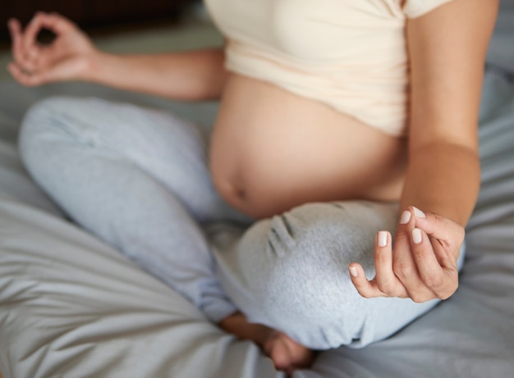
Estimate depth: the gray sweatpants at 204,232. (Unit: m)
The photo places the gray sweatpants at 204,232 at a depth of 1.37 m.
